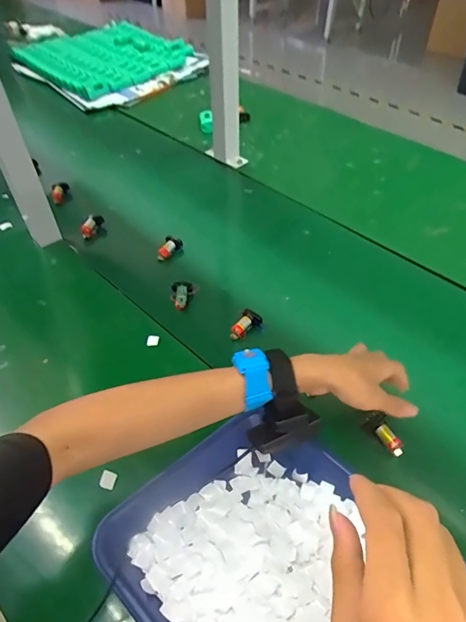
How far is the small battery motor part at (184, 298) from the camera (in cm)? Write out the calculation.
Edge pixels: (183, 281), (183, 311)
Actual size ≈ 4.6 cm
Apparent size = 311 - 281 = 30 px
Focal length ≈ 440 px
Depth = focal length × actual size / apparent size = 440 × 4.6 / 30 = 67.5 cm
